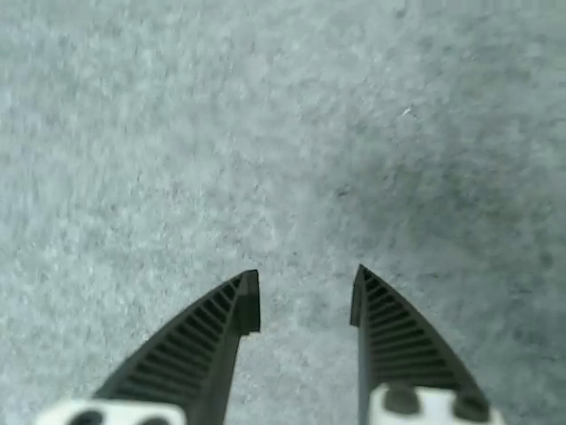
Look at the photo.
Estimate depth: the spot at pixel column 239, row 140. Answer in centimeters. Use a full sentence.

The z-distance from the camera to the spot at pixel column 239, row 140 is 22.0 centimeters.

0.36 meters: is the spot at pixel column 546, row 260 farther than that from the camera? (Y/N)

N

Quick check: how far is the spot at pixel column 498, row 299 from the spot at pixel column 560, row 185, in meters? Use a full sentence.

The direct distance between the spot at pixel column 498, row 299 and the spot at pixel column 560, row 185 works out to 0.063 meters.

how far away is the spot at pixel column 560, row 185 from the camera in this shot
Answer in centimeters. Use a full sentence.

The distance from the camera to the spot at pixel column 560, row 185 is 19.4 centimeters.

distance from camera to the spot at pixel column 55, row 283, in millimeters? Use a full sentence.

In this image, the depth of the spot at pixel column 55, row 283 is roughly 230 millimeters.

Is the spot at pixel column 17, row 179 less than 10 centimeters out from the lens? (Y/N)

N

